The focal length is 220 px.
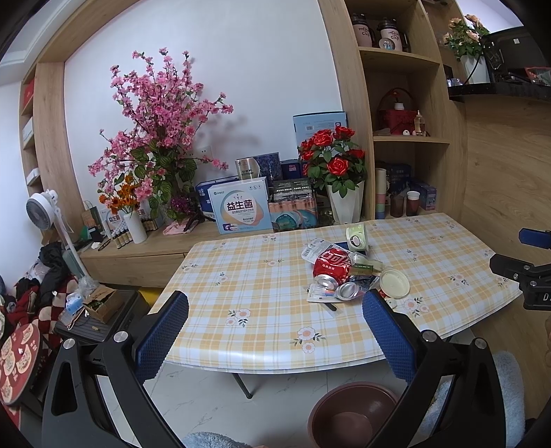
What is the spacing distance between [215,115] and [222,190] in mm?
492

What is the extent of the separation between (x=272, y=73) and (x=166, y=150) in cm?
70.2

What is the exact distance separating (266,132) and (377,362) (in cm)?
126.5

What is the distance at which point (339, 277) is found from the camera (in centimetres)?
49.8

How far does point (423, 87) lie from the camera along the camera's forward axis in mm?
718

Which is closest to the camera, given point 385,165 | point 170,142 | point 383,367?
point 383,367

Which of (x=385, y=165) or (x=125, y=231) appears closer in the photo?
(x=385, y=165)

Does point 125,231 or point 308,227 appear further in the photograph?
point 125,231

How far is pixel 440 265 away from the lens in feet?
1.69

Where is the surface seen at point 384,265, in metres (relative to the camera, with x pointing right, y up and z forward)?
(0.333, -0.123, 0.588)

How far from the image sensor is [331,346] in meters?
0.38

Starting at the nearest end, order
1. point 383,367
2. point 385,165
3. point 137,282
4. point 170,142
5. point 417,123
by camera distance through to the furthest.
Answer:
point 383,367
point 417,123
point 170,142
point 385,165
point 137,282

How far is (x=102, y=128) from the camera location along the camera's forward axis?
3.567 ft

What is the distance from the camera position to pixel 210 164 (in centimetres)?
120.2

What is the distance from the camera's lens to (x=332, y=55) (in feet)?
2.86

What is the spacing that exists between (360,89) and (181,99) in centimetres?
92.6

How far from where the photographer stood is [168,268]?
40.51 inches

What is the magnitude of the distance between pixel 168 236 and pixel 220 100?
802 millimetres

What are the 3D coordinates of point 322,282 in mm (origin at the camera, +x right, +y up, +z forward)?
(118, -146, 514)

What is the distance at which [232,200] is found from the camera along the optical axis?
0.97 meters

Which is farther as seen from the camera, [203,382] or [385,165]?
[385,165]

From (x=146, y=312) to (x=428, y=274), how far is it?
135.1cm

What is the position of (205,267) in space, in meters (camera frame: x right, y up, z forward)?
(-0.251, -0.156, 0.735)
